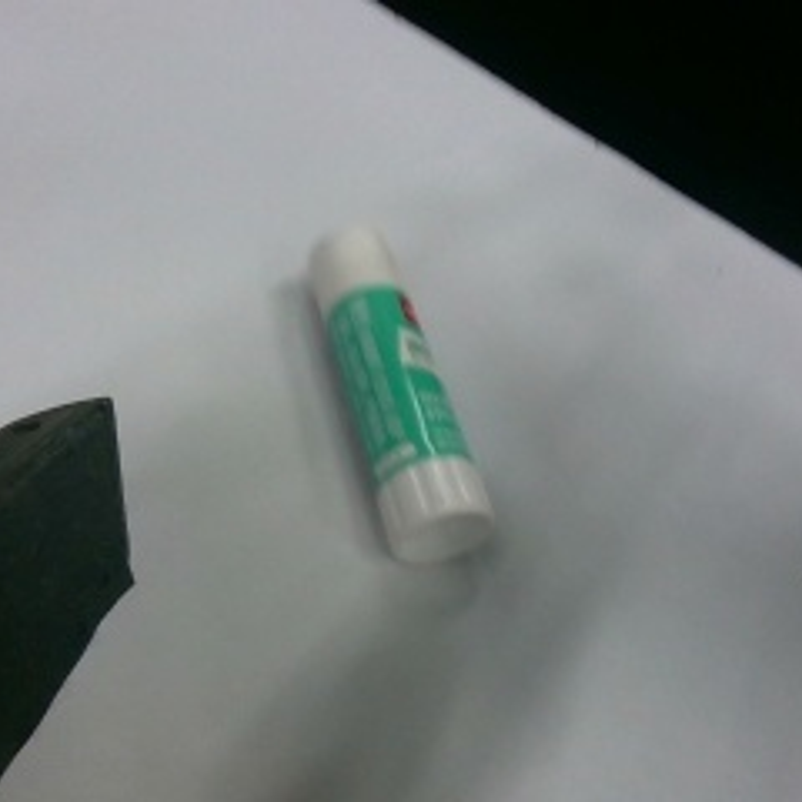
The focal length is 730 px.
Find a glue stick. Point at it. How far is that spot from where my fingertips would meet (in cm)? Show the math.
Where the fingertips would meet: pixel (462, 450), depth ~ 11.4 cm
Glue stick: pixel (399, 392), depth ~ 17.5 cm
Forward = object depth - fingertip depth = 17.5 - 11.4 = 6.1 cm
Right of the fingertips ~ -1.0 cm
Down from the fingertips ~ -1.0 cm
Total distance = sqrt(forward**2 + right**2 + down**2) = sqrt(6.1**2 + (-1.0)**2 + (-1.0)**2) = 6.3 cm
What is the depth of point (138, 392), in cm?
18.1
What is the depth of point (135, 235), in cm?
21.6
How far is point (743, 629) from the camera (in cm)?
19.1
